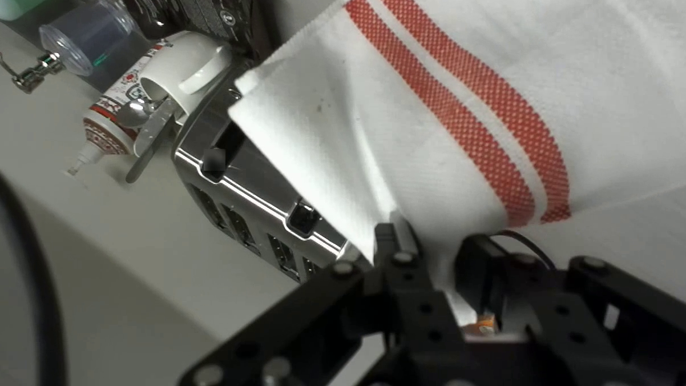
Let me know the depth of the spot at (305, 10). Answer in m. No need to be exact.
0.44 m
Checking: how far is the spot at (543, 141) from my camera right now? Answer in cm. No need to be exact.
16 cm
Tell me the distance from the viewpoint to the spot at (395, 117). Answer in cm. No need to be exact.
17 cm
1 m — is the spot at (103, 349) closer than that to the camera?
yes
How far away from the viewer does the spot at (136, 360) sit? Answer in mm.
639 mm
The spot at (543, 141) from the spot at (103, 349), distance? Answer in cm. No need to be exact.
71 cm
